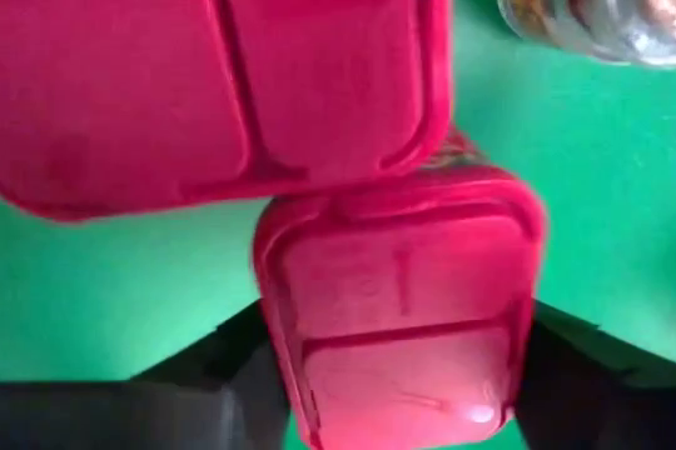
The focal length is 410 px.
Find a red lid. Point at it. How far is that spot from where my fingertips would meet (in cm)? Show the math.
Where the fingertips would meet: at (395, 296), depth ≈ 10.9 cm
Red lid: at (396, 260), depth ≈ 6.6 cm
Ahead = object depth - fingertip depth = 6.6 - 10.9 = -4.3 cm
Right of the fingertips ≈ -0.4 cm
Down from the fingertips ≈ -1.3 cm
Total distance = sqrt(ahead^2 + right^2 + down^2) = sqrt((-4.3)^2 + (-0.4)^2 + (-1.3)^2) = 4.5 cm
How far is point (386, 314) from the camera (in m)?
0.071
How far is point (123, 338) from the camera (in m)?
0.182
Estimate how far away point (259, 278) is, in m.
0.069
